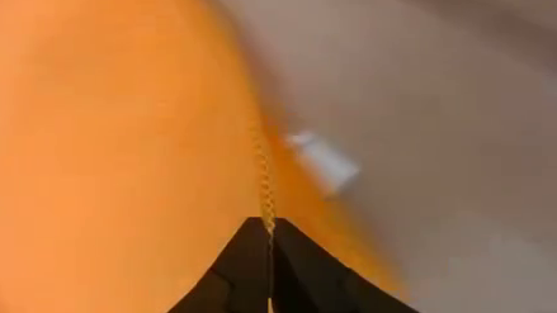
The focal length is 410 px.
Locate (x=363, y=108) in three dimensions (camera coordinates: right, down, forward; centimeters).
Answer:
(2.3, -1.3, 11.9)

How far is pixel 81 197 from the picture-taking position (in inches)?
6.10

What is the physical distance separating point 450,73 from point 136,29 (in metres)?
0.10

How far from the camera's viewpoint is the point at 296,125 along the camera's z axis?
125 mm

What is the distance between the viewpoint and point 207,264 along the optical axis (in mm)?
142

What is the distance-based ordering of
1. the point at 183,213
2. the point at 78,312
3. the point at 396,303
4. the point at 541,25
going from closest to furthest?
the point at 396,303, the point at 541,25, the point at 183,213, the point at 78,312

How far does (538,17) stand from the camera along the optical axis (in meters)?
0.10

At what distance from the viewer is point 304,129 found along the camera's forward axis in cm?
12.5

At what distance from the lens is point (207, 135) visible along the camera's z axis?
13.4cm

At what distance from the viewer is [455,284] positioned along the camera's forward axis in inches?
4.71

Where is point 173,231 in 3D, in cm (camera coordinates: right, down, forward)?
(-3.8, 2.7, 14.5)

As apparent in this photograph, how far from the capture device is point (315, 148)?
0.12m

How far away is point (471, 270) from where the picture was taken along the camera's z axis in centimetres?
11.8

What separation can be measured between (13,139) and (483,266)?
17.6cm

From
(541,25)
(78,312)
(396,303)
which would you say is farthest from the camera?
(78,312)

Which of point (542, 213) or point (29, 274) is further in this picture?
point (29, 274)

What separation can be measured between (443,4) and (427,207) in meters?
0.05

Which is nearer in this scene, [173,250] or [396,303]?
[396,303]

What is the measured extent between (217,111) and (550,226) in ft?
0.32

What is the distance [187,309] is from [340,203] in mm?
73

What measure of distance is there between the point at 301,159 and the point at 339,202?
1.7 centimetres

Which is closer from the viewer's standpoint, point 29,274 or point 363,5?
point 363,5

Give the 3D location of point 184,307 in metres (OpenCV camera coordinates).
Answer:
(-0.014, 0.023, 0.061)
